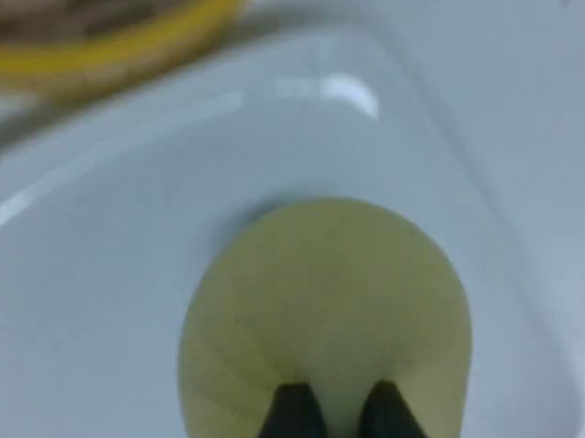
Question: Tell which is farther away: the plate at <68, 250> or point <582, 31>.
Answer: point <582, 31>

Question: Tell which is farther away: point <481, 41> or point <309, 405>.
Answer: point <481, 41>

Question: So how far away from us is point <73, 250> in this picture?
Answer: 13.4 inches

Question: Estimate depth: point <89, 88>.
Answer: 13.5 inches

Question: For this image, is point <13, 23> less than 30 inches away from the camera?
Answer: yes

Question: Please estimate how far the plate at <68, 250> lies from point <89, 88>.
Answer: 2.6 inches

